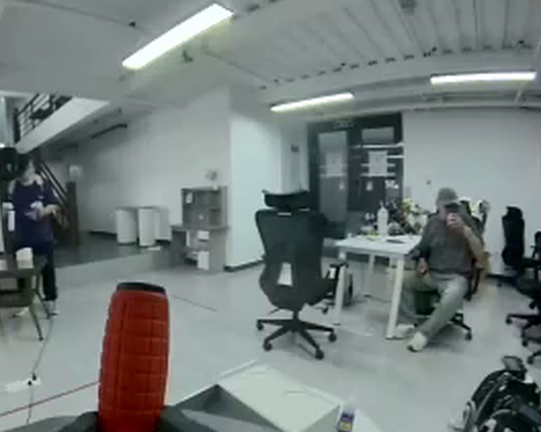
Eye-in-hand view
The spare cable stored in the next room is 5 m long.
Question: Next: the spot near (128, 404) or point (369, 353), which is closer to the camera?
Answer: Comparing the spot near (128, 404) with point (369, 353), the nearer to the camera is the spot near (128, 404).

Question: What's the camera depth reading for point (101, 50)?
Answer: Point (101, 50) is at a depth of 2.81 m.

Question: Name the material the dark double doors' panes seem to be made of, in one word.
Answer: Glass

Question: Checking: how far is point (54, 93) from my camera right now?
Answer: In this image, the depth of point (54, 93) is roughly 3.00 m.

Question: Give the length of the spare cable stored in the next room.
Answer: 5 m

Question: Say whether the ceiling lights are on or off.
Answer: The ceiling lights are on.

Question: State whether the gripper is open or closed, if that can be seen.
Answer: It can't be told from this photo, as no pair of gripper jaws is clearly visible.

